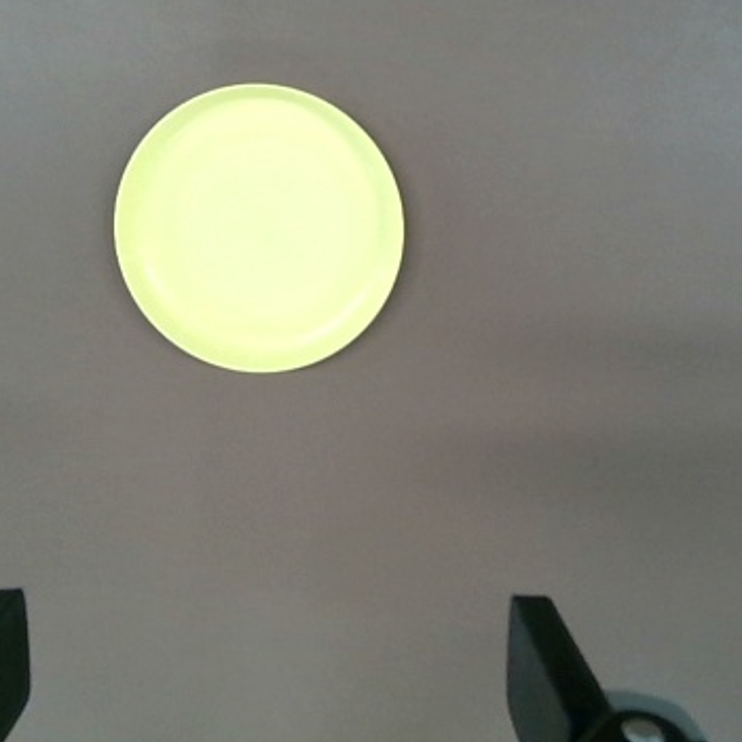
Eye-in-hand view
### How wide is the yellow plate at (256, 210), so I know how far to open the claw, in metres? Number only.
0.184

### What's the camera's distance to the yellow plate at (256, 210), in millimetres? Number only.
529

